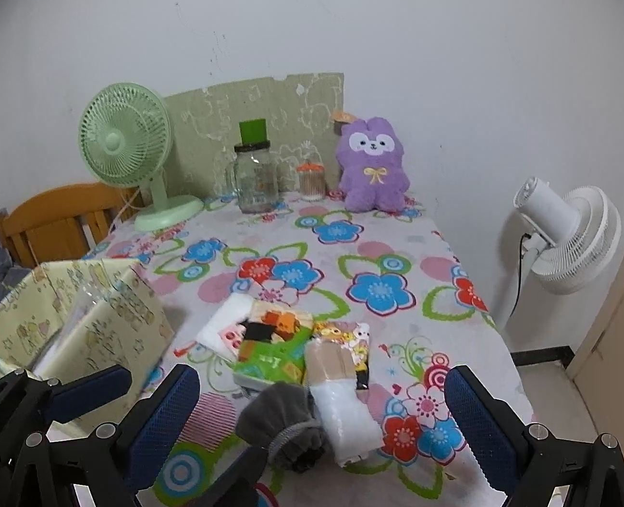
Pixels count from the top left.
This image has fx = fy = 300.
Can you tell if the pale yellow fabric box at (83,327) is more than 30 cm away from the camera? No
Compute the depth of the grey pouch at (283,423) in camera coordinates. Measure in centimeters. 16.1 cm
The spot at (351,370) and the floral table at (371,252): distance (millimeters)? 240 mm
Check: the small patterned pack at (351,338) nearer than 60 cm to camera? Yes
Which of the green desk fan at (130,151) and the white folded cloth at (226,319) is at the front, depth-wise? The white folded cloth
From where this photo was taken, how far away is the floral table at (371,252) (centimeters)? 41.6 cm
